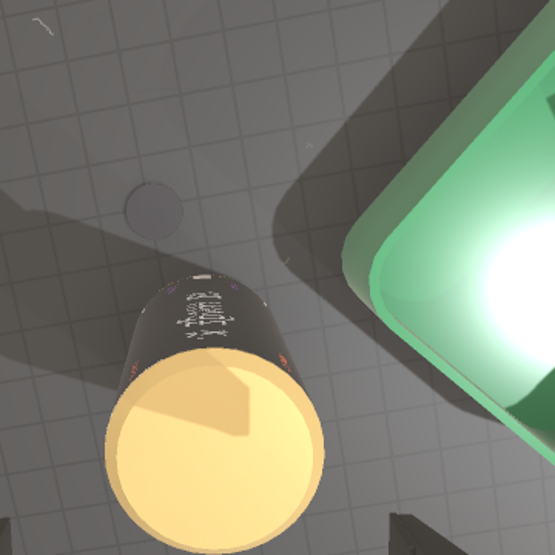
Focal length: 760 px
1. In which direction and by how much should the end effector translate sideways to align with the bin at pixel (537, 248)? Round it.
Maybe 15 centimeters right.
2. Tell me if the spot at pixel (0, 464) is further right than the fingers. (yes/no)
no
3. how far forward along the approach axis is the can relative to the finger tips
Round it.
I'd say 5 centimeters.
4. How would you describe where the spot at pixel (384, 94) is, relative to the fingers, on all three gripper axes? Round it.
It needs 8 centimeters right, 11 centimeters up and 17 centimeters forward.
5. Would you need to slide right to line up with the spot at pixel (19, 353)? (yes/no)
no
6. Homework: in the wrist camera image, how far above or below the gripper axis is the can? Round it.
Roughly 1 centimeter up.
7. From the fingertips, how far forward (along the gripper axis) is the bin? Round it.
About 17 centimeters.
